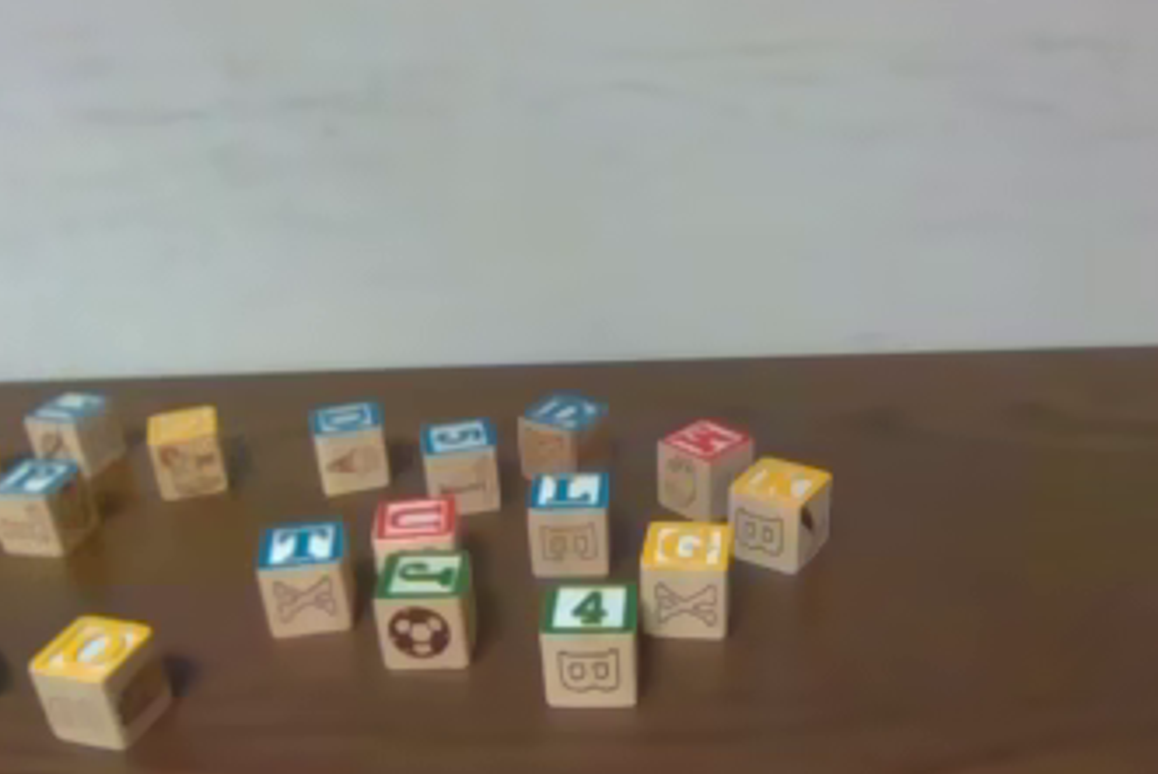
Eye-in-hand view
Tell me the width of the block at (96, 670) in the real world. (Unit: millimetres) 40 millimetres.
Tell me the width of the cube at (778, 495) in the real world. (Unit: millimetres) 36 millimetres.
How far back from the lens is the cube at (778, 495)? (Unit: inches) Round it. 17 inches.
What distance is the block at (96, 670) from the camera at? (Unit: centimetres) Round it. 36 centimetres.
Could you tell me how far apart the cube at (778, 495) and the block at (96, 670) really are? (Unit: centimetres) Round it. 25 centimetres.
